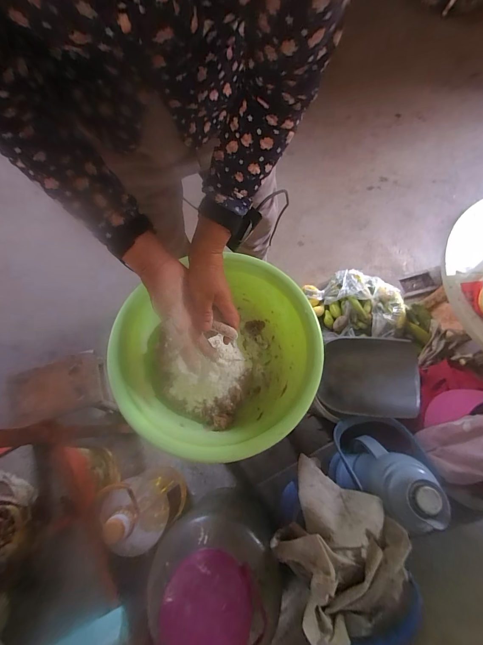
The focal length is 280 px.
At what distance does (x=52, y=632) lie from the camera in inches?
18.70

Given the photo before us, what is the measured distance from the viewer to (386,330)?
38.79 inches

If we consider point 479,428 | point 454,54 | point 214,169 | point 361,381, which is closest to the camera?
point 214,169

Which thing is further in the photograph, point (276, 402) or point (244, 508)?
point (244, 508)

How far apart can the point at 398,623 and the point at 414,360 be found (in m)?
0.54

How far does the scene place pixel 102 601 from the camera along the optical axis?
19.97 inches

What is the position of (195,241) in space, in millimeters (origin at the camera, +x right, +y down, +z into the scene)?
(-65, -113, 393)

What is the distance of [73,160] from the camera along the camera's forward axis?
307mm

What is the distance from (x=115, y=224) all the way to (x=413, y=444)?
0.77m

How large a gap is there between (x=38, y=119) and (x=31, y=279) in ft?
3.67

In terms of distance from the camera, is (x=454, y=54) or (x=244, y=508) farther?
(x=454, y=54)

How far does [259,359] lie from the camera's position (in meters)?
0.58

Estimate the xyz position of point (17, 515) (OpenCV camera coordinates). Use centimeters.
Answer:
(-38.6, 33.2, 48.5)

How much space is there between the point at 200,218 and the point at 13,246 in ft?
4.16

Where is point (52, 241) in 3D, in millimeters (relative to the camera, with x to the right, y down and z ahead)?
(-791, -337, 1181)

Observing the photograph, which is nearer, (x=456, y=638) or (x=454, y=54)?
(x=456, y=638)

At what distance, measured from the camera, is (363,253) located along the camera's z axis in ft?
3.93

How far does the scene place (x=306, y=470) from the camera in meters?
0.64

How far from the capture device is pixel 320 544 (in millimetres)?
480

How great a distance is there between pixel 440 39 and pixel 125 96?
2648 mm

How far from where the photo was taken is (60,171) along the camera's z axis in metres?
0.30

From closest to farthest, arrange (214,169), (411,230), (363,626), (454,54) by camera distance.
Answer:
(214,169), (363,626), (411,230), (454,54)

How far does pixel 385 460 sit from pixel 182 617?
477 mm
